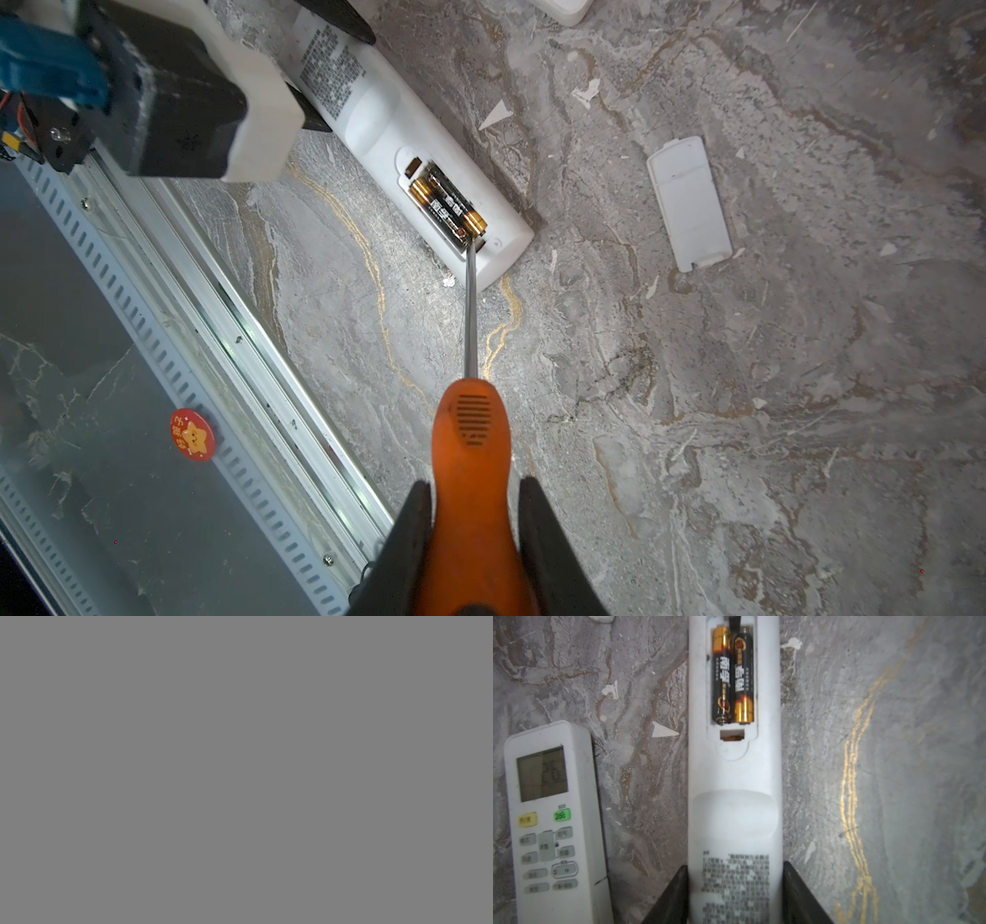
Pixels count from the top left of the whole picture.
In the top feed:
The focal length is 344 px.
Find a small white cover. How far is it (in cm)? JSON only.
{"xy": [690, 202], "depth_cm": 17.3}
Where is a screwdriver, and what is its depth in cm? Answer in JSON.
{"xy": [472, 438], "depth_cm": 8.7}
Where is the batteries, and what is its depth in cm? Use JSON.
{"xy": [448, 207], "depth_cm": 19.0}
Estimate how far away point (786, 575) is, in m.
0.197
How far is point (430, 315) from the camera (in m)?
0.228
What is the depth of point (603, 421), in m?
0.209
